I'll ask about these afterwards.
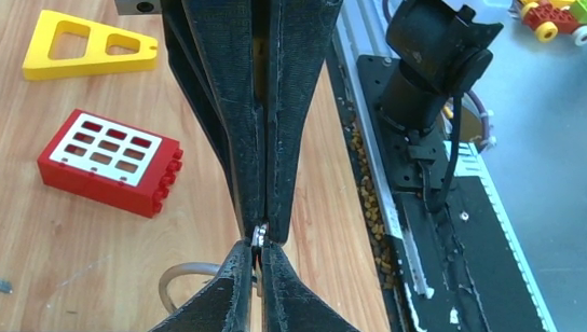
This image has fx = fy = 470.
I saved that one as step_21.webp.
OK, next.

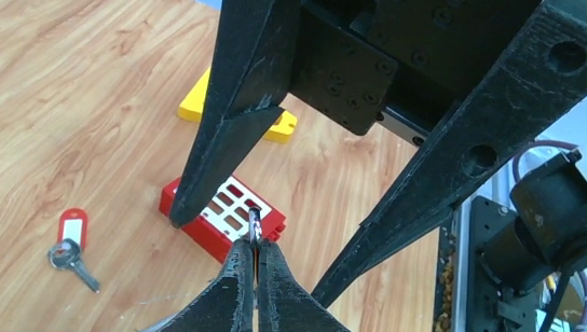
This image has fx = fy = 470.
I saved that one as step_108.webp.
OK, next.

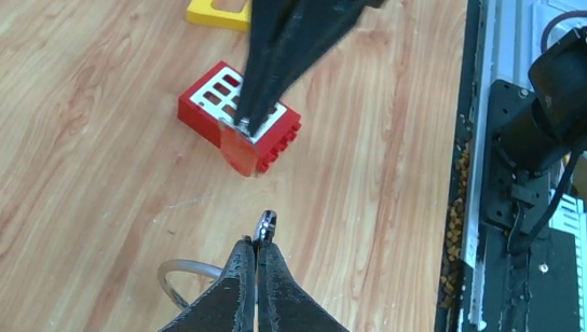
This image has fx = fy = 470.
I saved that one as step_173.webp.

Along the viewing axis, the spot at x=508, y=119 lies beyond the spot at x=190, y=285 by 18 cm.
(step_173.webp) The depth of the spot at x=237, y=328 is 8 cm.
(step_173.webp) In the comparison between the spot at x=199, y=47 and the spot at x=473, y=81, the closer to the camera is the spot at x=199, y=47.
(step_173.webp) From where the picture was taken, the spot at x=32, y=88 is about 42 cm away.
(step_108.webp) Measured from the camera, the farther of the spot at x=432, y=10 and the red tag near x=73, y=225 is the red tag near x=73, y=225.
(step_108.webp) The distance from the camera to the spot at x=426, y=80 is 17 cm.
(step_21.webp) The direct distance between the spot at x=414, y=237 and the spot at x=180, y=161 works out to 22 cm.
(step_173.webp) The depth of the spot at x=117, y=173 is 40 cm.
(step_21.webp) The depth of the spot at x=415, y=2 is 42 cm.
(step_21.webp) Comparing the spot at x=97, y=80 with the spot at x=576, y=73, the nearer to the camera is the spot at x=97, y=80.
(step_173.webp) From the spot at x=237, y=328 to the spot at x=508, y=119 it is 53 cm.
